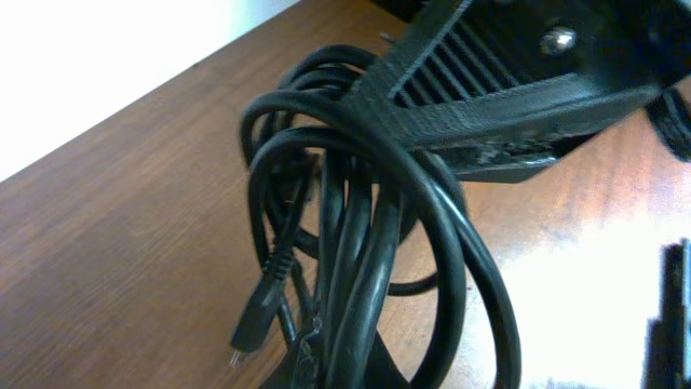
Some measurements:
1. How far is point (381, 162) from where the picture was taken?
0.083 metres
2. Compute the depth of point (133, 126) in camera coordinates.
0.504 metres
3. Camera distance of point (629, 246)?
0.431 metres
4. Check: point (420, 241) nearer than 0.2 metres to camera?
nope
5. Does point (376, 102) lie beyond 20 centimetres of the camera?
nope
